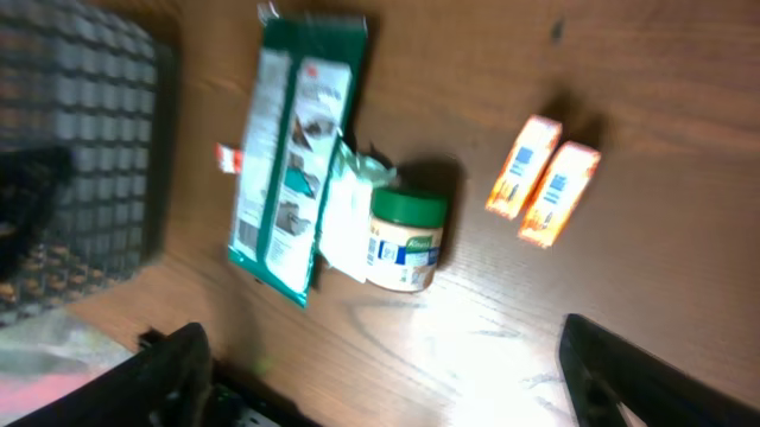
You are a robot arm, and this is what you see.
Q: In image coordinates where x increases rightward, what sign, negative or positive, does the horizontal displacement from the small red packet @ (571, 170) to the jar have?
A: negative
Q: If the small red packet @ (571, 170) is to end up where the wipes packet @ (312, 46) is now, must it go left or right in the camera view?
A: left
Q: Suppose the image is mirrored top-to-bottom; is the jar then positioned lower in it than the wipes packet @ (312, 46)?
A: no
